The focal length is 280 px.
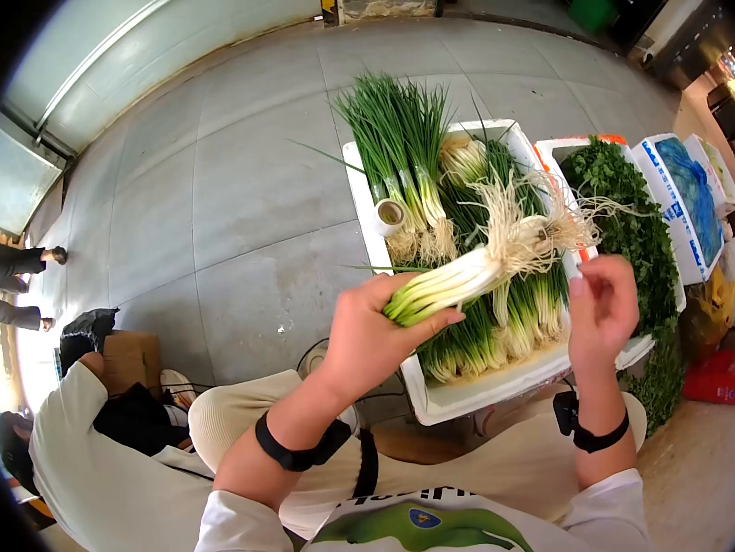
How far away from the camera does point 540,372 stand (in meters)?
0.463

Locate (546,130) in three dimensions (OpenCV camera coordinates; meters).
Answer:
(0.717, -0.612, 0.878)

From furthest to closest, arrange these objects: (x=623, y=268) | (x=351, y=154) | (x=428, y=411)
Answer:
(x=351, y=154)
(x=428, y=411)
(x=623, y=268)

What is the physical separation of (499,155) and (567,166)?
0.301m

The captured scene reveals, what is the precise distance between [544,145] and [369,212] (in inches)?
18.40

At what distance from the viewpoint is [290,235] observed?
85.9 cm

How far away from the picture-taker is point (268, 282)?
833 mm

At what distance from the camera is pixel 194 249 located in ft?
2.833

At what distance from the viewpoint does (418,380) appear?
0.472 m

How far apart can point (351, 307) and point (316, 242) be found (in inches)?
25.32

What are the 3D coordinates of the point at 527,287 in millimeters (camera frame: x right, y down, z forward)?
(356, 24, 562)

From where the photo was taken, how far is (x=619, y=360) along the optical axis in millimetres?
441

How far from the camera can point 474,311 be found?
0.522 m

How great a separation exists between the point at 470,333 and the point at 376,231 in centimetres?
27.2

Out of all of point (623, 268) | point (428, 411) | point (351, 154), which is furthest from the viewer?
point (351, 154)

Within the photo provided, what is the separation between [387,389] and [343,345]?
0.587 meters

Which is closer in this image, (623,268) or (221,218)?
(623,268)

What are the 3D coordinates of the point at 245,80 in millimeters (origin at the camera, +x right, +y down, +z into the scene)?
(-582, -901, 989)

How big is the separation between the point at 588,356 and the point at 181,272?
1.076m

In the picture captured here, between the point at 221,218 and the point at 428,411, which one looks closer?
the point at 428,411

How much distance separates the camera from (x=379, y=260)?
0.523 meters

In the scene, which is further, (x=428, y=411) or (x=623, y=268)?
(x=428, y=411)

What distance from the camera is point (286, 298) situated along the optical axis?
2.694ft
